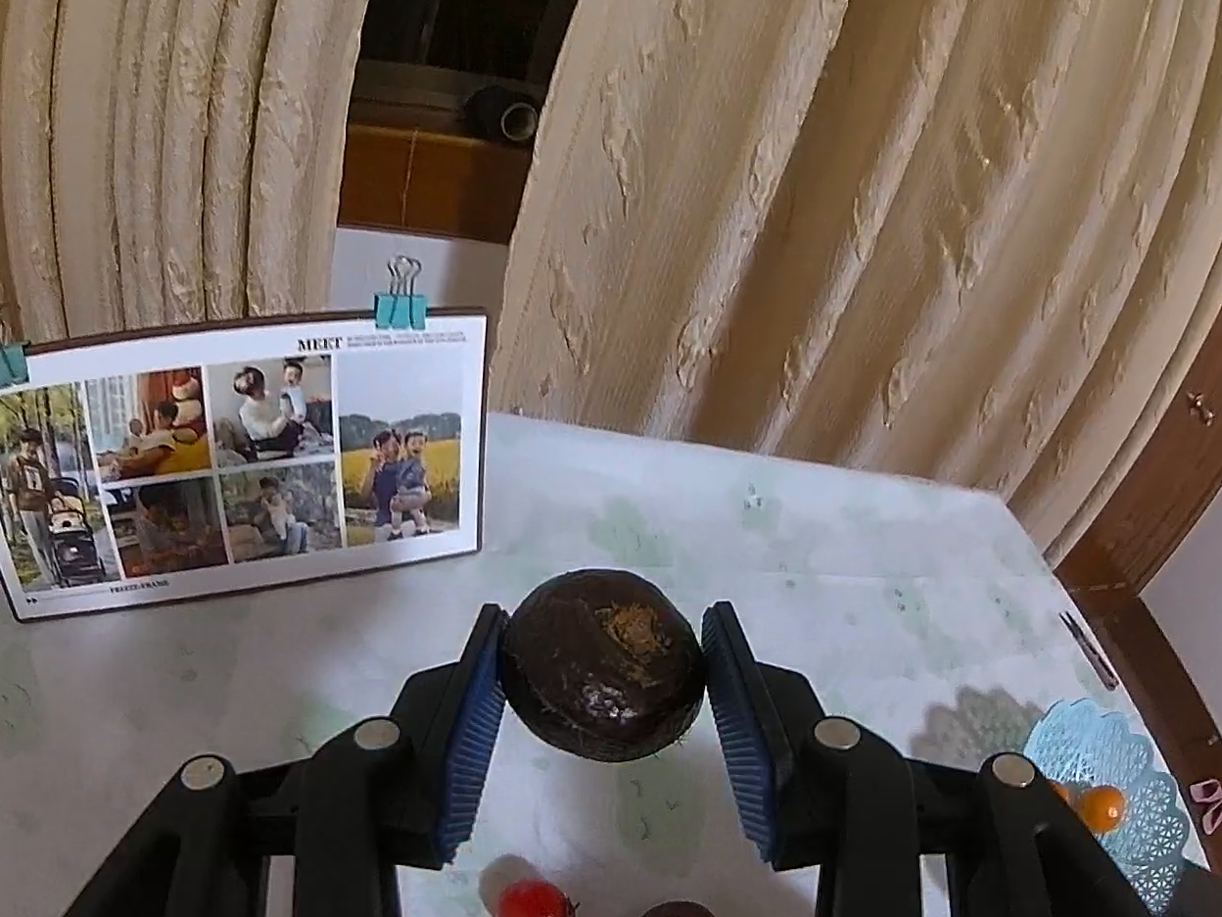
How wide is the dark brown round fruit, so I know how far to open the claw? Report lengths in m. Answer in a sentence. The dark brown round fruit is roughly 0.037 m across.
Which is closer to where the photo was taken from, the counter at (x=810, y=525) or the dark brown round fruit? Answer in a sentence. Weighing the counter against the dark brown round fruit for camera distance, the nearer is the dark brown round fruit.
